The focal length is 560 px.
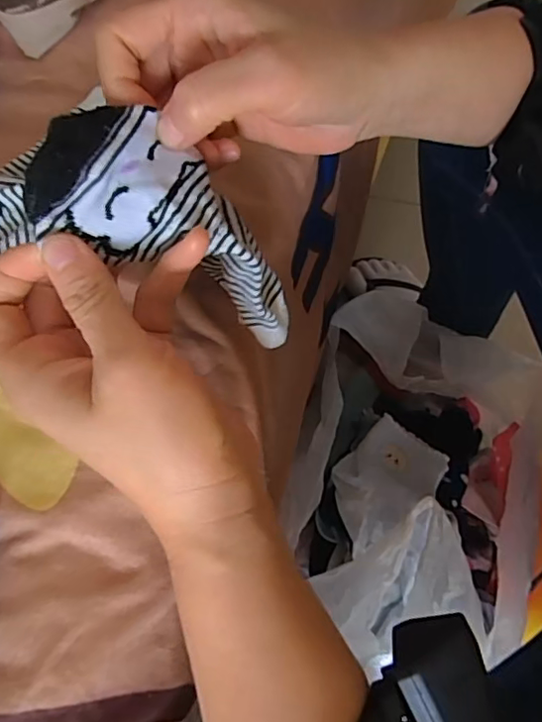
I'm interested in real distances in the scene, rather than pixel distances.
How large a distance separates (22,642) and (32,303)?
0.455 ft

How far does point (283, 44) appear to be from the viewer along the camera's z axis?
19.8cm

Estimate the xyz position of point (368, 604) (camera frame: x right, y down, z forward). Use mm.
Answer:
(83, 201, 502)

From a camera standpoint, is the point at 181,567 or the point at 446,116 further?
the point at 446,116

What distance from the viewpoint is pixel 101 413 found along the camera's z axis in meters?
0.193

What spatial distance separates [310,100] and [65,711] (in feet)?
0.862

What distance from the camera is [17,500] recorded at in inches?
10.25

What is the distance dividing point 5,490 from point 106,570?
59 mm

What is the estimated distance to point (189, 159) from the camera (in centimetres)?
22.5

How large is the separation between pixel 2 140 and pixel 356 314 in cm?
37.3

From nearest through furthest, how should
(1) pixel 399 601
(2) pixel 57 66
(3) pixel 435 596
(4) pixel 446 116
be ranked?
(4) pixel 446 116, (2) pixel 57 66, (3) pixel 435 596, (1) pixel 399 601

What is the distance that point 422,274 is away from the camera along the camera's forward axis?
77.5 cm

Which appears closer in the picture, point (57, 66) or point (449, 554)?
point (57, 66)

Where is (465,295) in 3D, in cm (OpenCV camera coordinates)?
(19.2, -7.0, 54.6)

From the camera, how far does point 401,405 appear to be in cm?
68.7

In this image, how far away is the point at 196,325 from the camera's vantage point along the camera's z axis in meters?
0.296

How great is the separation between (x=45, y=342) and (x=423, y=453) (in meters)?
0.414

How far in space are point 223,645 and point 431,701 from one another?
0.239ft

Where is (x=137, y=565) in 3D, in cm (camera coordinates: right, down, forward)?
(-6.0, 8.9, 26.4)

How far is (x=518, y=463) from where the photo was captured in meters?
0.537

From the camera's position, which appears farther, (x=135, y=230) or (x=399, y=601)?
(x=399, y=601)

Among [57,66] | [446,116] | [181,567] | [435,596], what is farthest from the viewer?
[435,596]

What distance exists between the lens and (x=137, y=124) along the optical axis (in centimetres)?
20.8
